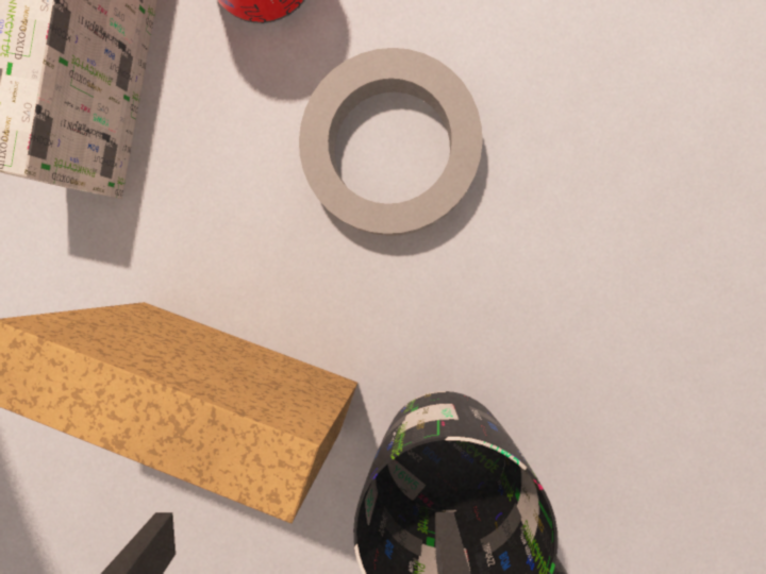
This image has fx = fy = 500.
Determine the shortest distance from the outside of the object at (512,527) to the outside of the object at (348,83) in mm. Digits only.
104
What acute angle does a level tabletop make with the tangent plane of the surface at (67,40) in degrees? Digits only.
90
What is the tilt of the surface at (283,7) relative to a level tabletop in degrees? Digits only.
90
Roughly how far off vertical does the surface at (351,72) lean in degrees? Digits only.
90
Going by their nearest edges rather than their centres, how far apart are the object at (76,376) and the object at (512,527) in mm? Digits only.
24
